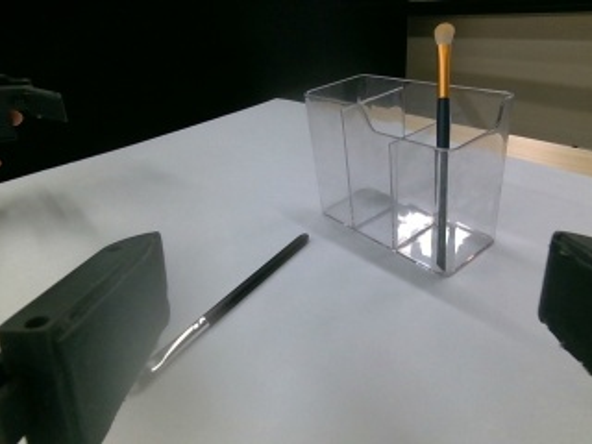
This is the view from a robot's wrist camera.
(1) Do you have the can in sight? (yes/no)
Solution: No.
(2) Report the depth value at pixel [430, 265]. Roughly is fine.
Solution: The range from the camera to pixel [430, 265] is 25 cm.
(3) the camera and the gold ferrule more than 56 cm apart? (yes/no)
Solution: No.
